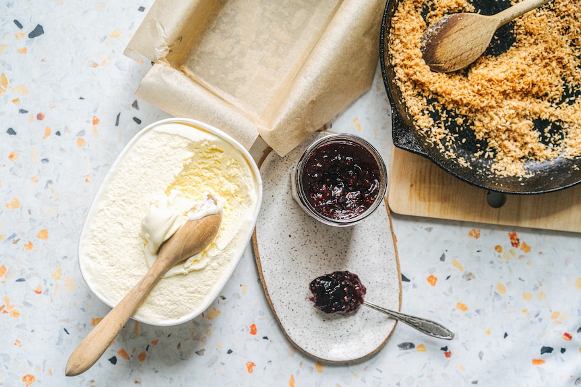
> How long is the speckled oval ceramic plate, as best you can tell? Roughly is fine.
It comes to about 22 cm.
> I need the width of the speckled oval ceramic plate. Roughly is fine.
Approximately 13 cm.
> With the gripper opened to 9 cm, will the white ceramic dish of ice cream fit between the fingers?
Nope.
